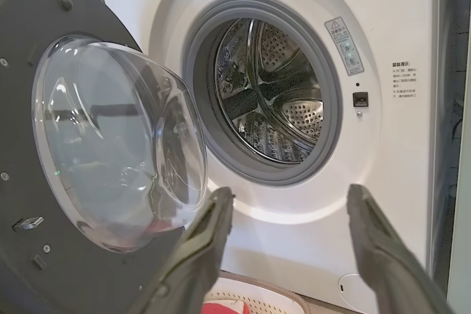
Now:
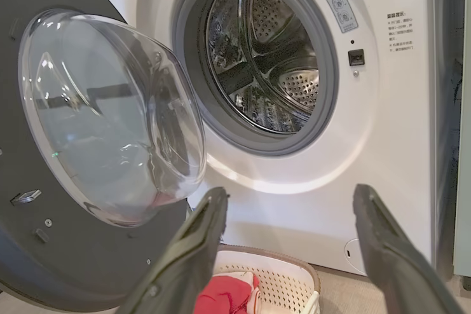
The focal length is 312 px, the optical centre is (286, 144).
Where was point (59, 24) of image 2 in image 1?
[76, 50]
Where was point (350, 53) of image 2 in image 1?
[355, 95]
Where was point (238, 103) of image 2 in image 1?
[241, 128]
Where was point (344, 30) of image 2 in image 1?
[350, 73]
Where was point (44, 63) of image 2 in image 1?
[58, 87]
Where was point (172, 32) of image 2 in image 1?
[183, 61]
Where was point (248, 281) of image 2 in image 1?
[239, 310]
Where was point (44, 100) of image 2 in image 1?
[54, 123]
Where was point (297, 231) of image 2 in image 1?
[292, 261]
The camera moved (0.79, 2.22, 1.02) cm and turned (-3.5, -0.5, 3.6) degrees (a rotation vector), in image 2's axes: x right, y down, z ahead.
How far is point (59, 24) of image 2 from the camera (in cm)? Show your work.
Same point in image 1: (76, 50)
Lens distortion: too large to triangulate
Depth by eye ≈ 33.7 cm
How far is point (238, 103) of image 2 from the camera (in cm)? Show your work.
Same point in image 1: (241, 128)
Lens distortion: small
Without the rotation = (241, 128) rotated by (3.5, 0.5, -3.6) degrees = (242, 112)
Parallax in y = 112 − 103 = 9 px, too small to triangulate
Depth by eye ≈ 68.2 cm
